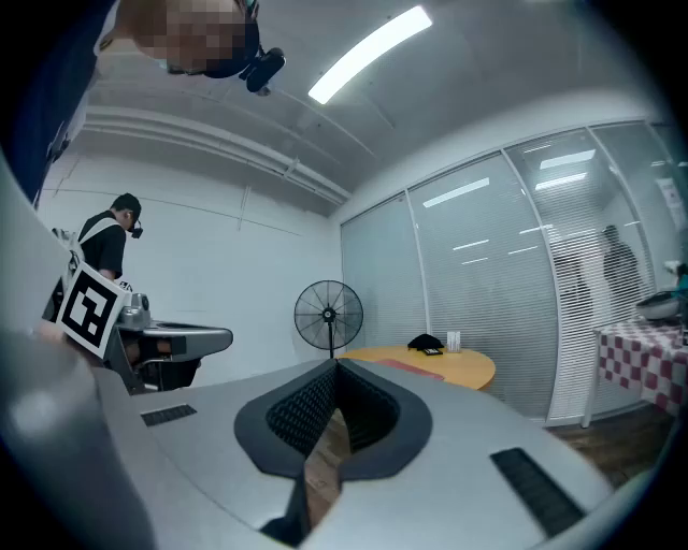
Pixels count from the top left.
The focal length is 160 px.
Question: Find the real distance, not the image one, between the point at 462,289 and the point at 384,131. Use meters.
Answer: 2.318 meters

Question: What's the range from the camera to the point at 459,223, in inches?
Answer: 46.9 inches

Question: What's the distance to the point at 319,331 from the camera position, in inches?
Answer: 66.7 inches

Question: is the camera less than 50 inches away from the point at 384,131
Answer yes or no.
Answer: no

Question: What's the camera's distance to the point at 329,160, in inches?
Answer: 89.8 inches

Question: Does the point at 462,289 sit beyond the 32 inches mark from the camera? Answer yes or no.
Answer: yes

